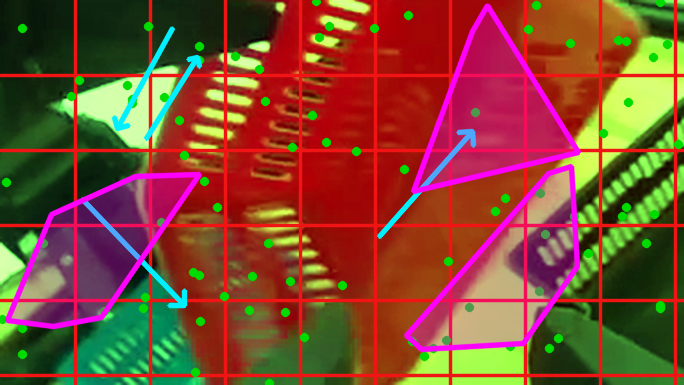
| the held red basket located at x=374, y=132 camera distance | 10.5 inches |
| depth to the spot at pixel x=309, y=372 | 3.1 inches |
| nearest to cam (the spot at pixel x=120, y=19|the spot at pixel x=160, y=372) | The spot at pixel x=120, y=19 |
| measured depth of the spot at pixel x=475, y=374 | 15.8 inches |
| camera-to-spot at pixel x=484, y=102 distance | 6.6 inches |
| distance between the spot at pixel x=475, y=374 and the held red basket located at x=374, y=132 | 7.4 inches |
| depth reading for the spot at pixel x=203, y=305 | 10.0 inches |
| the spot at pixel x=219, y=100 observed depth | 10.1 inches |
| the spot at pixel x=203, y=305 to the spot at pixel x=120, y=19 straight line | 3.8 inches |
